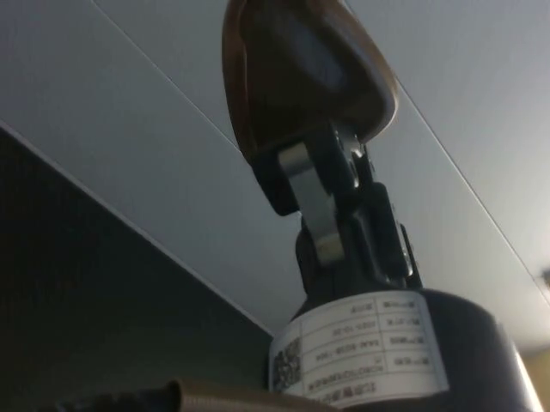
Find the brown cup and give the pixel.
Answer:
(302, 77)

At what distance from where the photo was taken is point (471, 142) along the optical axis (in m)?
1.013

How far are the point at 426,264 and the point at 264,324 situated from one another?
21.37 inches

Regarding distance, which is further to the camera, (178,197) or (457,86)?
(178,197)

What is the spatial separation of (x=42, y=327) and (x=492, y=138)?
95.3cm

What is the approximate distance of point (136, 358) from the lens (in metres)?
1.219

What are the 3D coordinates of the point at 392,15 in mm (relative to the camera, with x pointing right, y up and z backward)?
(183, 318, -834)

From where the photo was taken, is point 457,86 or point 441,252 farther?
point 441,252

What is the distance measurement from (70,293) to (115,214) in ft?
0.755

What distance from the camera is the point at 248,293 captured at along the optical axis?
148.6cm

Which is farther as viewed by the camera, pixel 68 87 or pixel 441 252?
pixel 441 252

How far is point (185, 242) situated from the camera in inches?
52.22

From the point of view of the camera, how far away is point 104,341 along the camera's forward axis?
1163 millimetres

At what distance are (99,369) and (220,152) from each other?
53.5 centimetres

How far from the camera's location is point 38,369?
3.360 ft

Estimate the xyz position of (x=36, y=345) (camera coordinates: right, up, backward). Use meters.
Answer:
(-0.470, -0.255, -1.032)

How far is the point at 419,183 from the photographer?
1.097 m

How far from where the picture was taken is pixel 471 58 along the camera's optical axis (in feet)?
2.897
